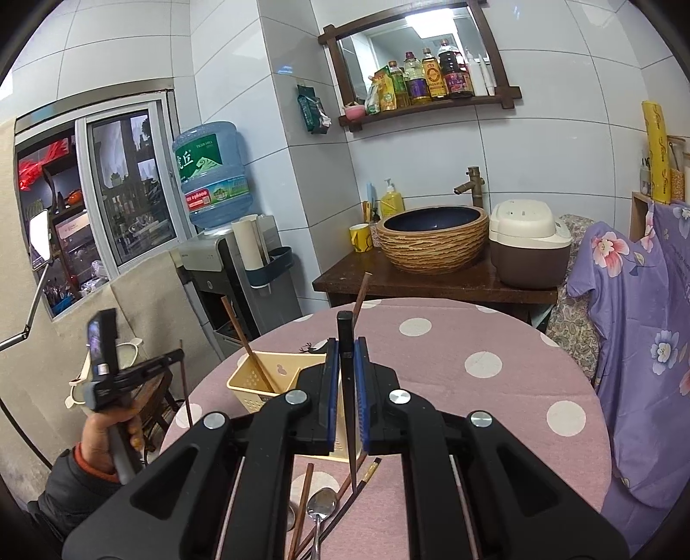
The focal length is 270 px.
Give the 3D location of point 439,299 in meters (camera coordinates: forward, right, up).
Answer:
(0.645, 0.237, -0.054)

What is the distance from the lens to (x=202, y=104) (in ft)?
2.983

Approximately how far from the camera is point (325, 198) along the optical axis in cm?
100.2

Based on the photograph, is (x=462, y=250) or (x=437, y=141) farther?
(x=437, y=141)

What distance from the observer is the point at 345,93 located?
3.185 ft

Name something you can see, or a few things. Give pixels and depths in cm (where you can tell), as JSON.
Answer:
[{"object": "brown chopstick", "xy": [245, 340]}, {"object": "water dispenser", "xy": [228, 258]}, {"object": "dark chopstick", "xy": [345, 331]}, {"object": "rice cooker", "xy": [528, 249], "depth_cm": 50.3}, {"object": "spoon", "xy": [320, 503], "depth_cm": 24.1}, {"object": "holder", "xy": [267, 375], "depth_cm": 34.1}]

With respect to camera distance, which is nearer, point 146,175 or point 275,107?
point 275,107

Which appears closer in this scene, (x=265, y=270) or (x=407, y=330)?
(x=407, y=330)

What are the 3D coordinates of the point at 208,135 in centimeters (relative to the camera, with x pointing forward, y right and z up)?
(72.1, -46.9, 48.9)

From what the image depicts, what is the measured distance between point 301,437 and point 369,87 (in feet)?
3.804

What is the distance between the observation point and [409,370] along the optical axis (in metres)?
0.451

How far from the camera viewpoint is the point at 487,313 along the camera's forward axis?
1.760ft

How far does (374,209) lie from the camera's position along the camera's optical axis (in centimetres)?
107.5

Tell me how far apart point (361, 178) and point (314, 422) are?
121.0 centimetres

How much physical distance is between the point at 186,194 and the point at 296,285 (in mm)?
580

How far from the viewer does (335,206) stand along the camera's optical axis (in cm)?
105.7

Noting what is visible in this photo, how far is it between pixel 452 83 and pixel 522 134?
32.9 centimetres

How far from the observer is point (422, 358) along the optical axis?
472mm
